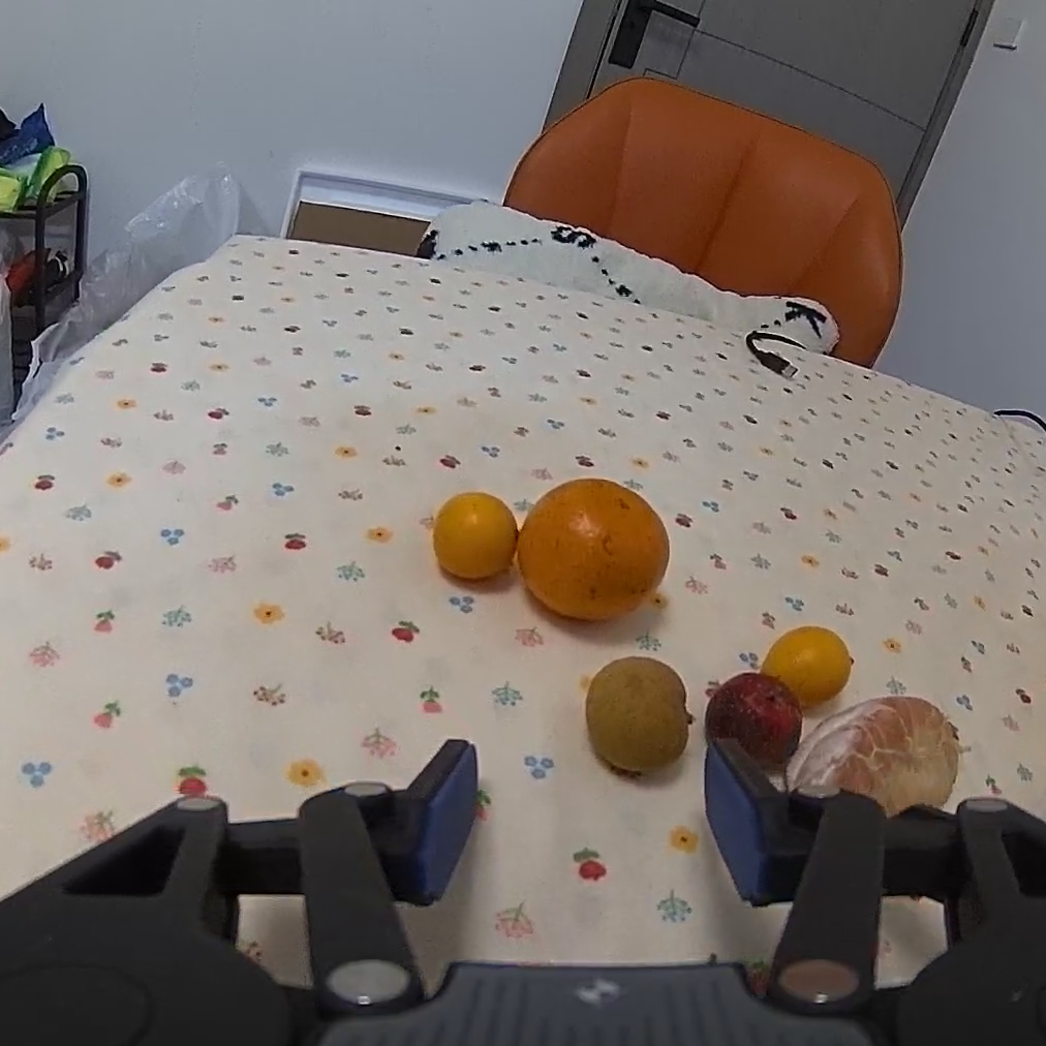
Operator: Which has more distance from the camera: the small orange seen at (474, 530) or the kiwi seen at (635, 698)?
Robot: the small orange
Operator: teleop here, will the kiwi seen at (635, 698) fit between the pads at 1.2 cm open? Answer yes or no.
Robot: no
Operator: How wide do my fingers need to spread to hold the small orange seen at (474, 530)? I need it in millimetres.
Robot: 25 mm
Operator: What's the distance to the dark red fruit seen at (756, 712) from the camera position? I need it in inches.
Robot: 7.6 in
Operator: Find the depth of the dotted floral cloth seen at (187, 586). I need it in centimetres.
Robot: 18.8 cm
